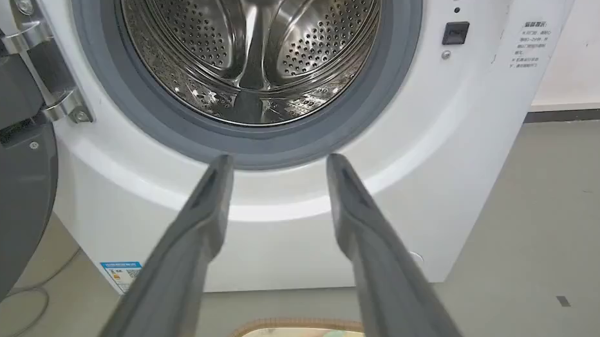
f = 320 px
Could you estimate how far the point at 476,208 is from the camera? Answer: around 45.5 cm
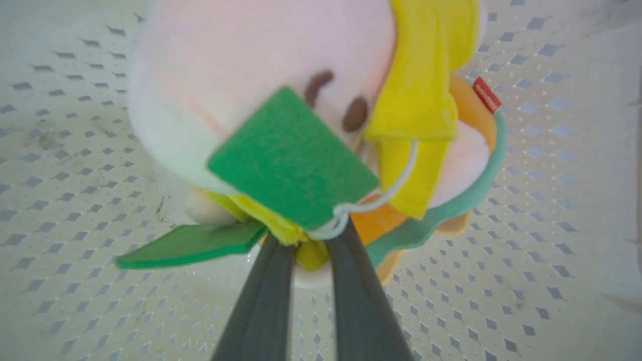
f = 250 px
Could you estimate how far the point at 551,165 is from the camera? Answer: around 12.6 cm
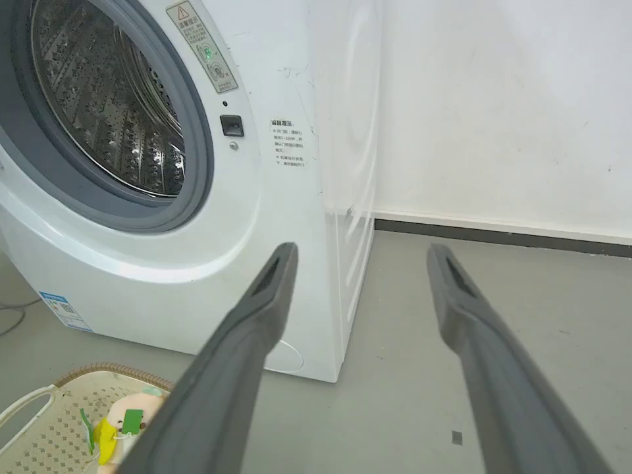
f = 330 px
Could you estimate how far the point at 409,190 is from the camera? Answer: around 86.1 cm
